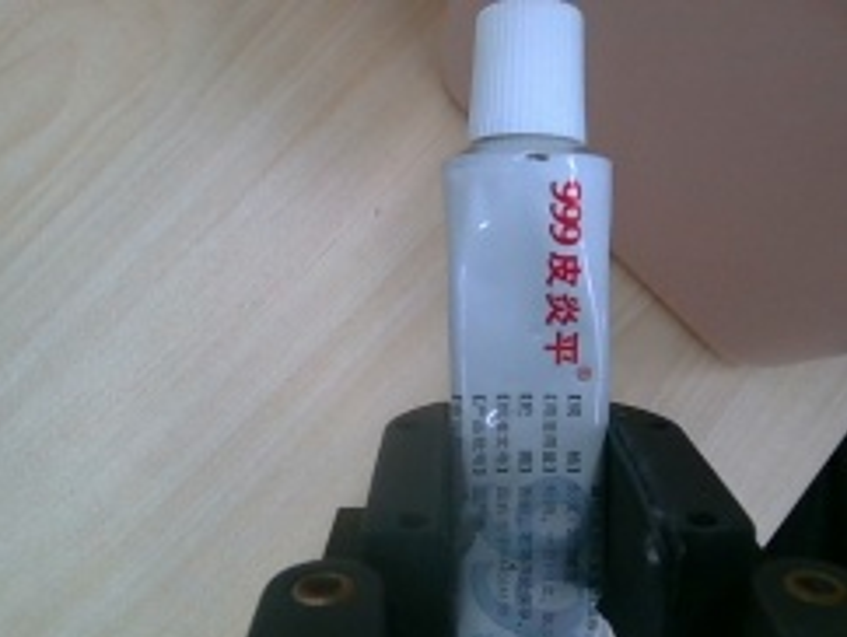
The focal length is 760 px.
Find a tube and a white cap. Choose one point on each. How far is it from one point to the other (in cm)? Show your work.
Tube: pixel (530, 474), depth ≈ 9.7 cm
White cap: pixel (526, 68), depth ≈ 9.5 cm
Offset in the image plane ≈ 5.1 cm
Depth offset = 9.7 − 9.5 = 0.2 cm
Distance = √(offset in the image plane² + depth offset²) = √(5.1² + 0.2²) = 5.1 cm
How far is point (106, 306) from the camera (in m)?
0.205
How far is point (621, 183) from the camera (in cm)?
20.2
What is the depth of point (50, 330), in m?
0.202
